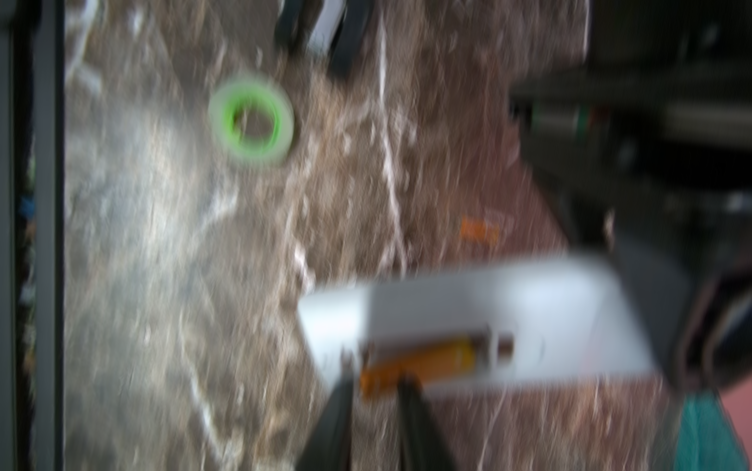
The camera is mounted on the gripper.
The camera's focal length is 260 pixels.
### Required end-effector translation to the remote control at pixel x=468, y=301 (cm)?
Right: 3.1 cm, up: 3.4 cm and forward: 0.6 cm

